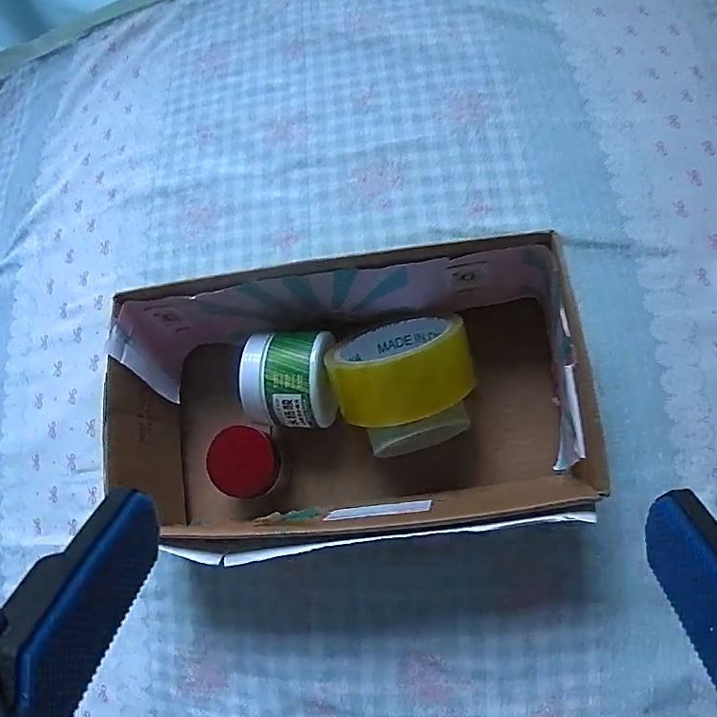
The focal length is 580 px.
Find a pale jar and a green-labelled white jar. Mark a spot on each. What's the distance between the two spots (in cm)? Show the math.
Pale jar: at (418, 436), depth ≈ 36.8 cm
Green-labelled white jar: at (286, 379), depth ≈ 38.4 cm
Difference across the image ≈ 9.5 cm
Depth difference = 38.4 - 36.8 = 1.6 cm
Distance = sqrt(difference across the image^2 + depth difference^2) = sqrt(9.5^2 + 1.6^2) = 9.6 cm
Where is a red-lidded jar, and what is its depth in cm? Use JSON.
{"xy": [243, 462], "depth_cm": 39.5}
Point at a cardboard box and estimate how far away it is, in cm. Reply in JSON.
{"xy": [596, 441], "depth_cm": 30.2}
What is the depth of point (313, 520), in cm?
35.1
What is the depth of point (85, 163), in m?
0.568
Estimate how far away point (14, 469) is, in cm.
47.0
